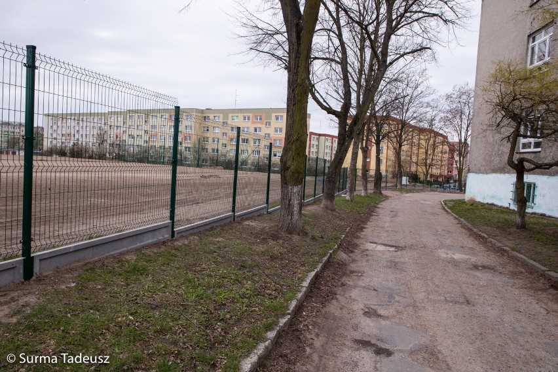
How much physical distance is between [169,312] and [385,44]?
44.0ft

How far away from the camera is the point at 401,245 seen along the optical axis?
10.0 meters

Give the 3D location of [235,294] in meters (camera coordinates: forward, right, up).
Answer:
(4.81, -0.56, -1.40)

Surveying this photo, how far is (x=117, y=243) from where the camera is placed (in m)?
5.25

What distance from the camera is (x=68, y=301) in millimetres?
3631

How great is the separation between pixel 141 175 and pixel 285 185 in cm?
353

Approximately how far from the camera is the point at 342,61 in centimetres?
1458

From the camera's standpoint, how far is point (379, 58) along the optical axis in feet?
46.7

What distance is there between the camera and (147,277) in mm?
4711

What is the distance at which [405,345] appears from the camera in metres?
4.21

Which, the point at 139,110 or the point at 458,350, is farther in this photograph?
the point at 139,110

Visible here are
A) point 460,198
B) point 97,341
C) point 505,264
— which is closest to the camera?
point 97,341

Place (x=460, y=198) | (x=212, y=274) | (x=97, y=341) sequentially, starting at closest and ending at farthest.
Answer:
(x=97, y=341) → (x=212, y=274) → (x=460, y=198)

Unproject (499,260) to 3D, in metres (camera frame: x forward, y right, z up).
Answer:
(8.55, 5.05, -1.72)

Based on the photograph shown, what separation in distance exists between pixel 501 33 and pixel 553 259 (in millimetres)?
15548

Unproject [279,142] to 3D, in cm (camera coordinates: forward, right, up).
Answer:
(6781, 6, 791)

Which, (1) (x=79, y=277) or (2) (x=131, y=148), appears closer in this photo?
(1) (x=79, y=277)

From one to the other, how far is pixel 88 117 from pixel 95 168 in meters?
0.70

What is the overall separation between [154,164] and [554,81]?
348 inches

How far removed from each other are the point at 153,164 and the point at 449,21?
1196cm

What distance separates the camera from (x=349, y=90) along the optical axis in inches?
558

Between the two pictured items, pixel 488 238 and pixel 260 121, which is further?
pixel 260 121

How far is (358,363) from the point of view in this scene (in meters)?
3.78
